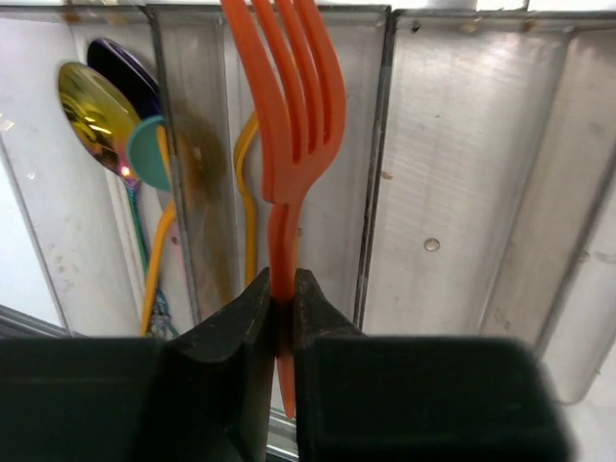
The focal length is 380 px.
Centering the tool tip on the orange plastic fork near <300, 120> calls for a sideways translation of 5 millimetres right.
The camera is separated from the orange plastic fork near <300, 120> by 111 millimetres.
